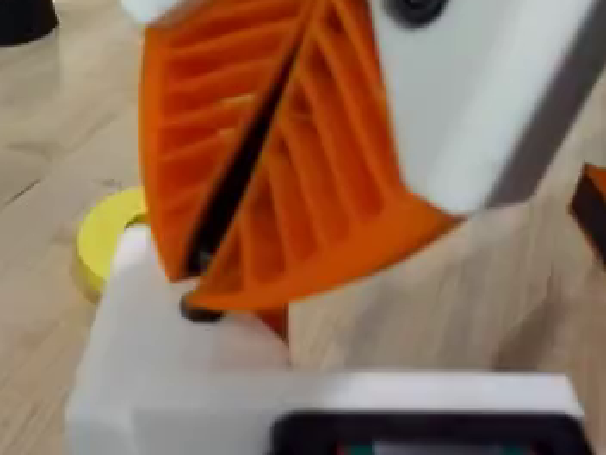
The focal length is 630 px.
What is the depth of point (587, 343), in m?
0.35
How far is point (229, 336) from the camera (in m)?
0.13
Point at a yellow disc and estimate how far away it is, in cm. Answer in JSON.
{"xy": [119, 212], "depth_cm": 38.5}
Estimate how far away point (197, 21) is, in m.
0.15
